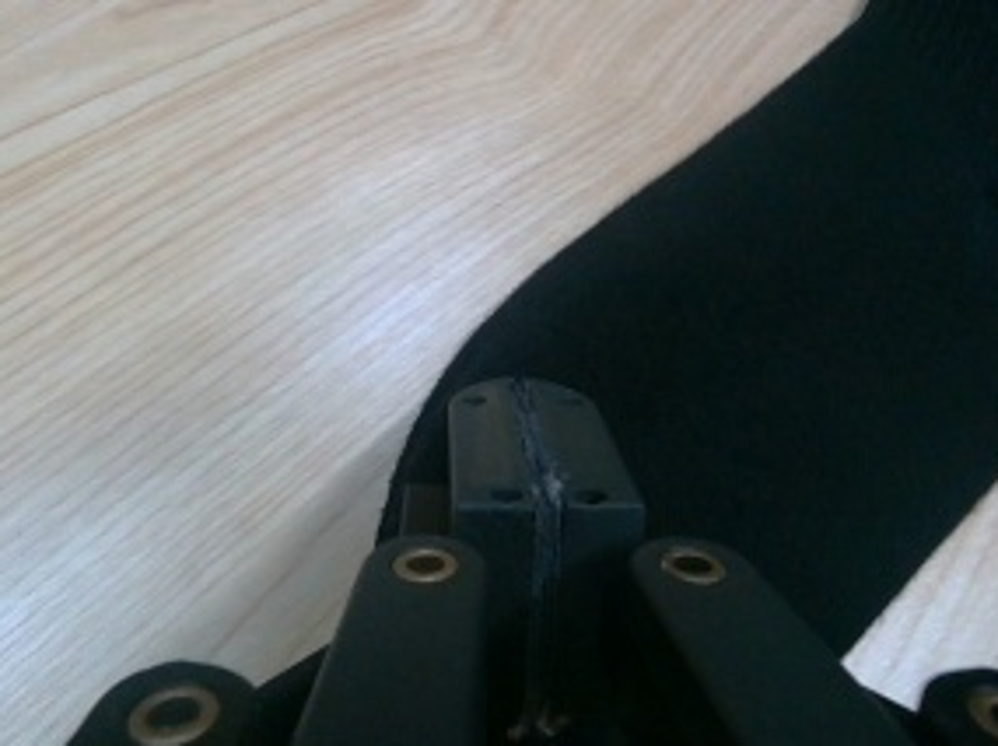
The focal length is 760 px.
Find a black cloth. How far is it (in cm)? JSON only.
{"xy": [828, 323], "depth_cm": 12.0}
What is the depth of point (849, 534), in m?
0.10
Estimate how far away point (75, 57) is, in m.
0.14
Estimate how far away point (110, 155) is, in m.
0.13
